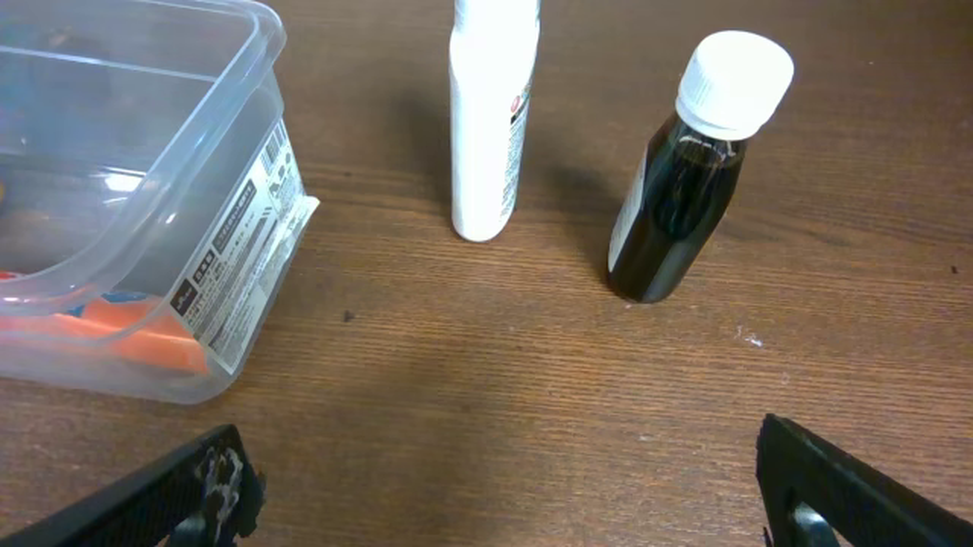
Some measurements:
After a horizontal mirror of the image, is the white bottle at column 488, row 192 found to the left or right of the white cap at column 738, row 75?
right
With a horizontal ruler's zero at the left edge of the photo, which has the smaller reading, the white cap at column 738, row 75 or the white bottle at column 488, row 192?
the white bottle
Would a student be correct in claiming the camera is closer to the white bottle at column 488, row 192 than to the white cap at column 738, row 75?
no
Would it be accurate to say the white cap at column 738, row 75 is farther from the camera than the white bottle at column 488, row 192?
no
